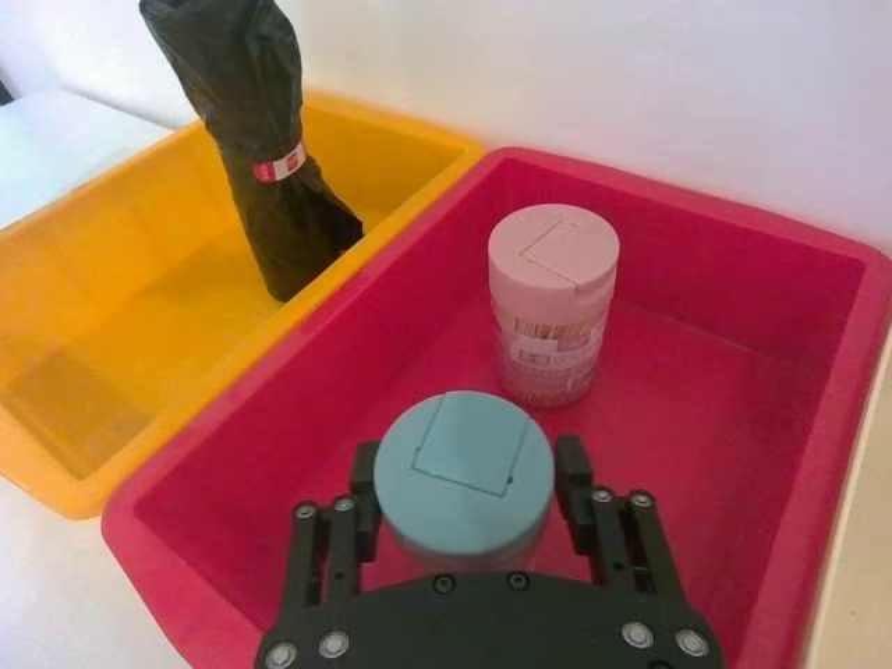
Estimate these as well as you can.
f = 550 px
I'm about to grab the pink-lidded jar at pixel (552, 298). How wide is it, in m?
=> I'd put it at 0.046 meters.
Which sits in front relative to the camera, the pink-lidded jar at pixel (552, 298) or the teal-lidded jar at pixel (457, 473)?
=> The teal-lidded jar, I think.
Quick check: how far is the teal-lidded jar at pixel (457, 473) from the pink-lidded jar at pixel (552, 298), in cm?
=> Roughly 7.9 centimeters in a straight line.
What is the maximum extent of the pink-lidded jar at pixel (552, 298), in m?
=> It comes to about 0.088 meters.
